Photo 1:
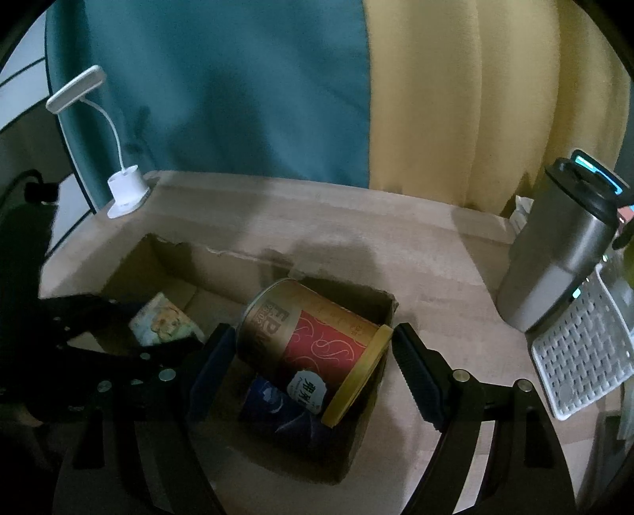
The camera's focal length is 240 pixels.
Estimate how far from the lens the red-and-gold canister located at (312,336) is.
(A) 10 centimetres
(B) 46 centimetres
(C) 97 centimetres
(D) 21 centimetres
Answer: A
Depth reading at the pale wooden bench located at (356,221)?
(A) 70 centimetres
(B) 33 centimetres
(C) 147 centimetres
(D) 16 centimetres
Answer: B
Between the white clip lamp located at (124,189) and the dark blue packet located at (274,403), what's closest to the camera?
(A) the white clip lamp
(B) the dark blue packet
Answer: B
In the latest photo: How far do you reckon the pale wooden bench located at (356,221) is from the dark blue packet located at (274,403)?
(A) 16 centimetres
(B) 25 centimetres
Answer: B
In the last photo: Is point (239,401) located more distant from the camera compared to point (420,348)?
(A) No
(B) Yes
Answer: B
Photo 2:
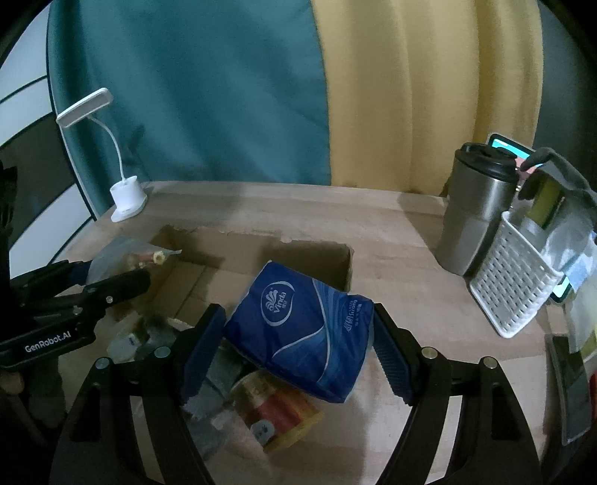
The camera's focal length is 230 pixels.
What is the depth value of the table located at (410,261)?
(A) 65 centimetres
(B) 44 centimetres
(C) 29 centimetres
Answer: C
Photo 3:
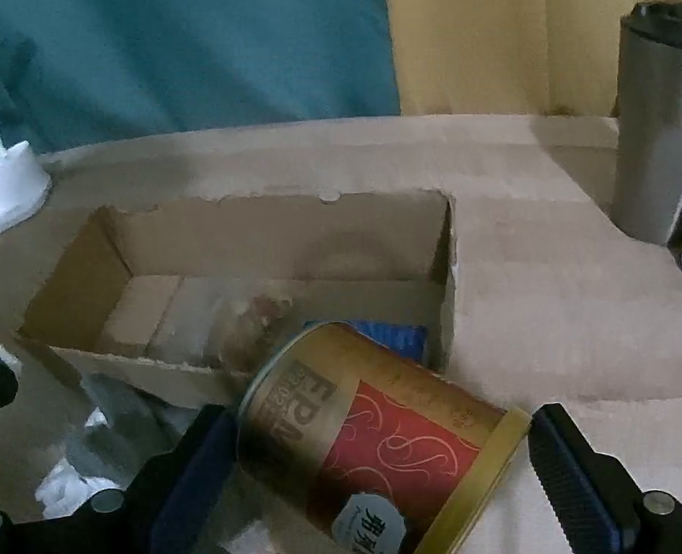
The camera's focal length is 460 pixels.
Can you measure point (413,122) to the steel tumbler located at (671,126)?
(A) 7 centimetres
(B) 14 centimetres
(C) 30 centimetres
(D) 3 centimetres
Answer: C
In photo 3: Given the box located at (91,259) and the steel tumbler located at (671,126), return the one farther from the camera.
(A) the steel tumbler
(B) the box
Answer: B
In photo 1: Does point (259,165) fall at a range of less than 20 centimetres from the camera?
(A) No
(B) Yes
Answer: A
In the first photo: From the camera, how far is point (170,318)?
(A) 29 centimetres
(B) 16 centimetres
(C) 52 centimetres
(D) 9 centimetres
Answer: B
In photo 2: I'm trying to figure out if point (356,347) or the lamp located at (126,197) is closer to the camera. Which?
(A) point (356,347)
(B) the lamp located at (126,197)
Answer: A
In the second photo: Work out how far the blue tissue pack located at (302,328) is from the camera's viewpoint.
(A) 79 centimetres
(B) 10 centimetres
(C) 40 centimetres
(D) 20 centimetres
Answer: B
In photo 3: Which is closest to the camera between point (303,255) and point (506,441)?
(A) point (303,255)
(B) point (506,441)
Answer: B
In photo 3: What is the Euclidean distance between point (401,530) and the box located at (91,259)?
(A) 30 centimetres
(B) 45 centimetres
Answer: A
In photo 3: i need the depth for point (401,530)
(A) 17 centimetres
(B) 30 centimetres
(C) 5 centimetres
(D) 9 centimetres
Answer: D
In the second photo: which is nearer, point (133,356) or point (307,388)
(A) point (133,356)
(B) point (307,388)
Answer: B
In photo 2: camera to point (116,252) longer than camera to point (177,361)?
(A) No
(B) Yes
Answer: B
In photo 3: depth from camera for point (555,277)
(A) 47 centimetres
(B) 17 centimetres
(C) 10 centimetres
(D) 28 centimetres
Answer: D
